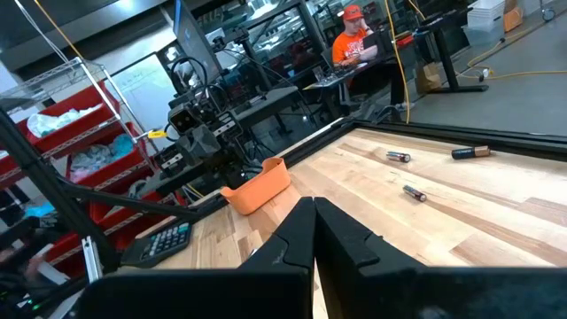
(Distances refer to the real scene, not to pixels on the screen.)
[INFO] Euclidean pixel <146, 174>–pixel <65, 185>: 1.7 m
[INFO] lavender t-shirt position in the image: Not found
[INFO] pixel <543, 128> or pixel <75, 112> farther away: Pixel <75, 112>
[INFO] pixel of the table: <425, 197>
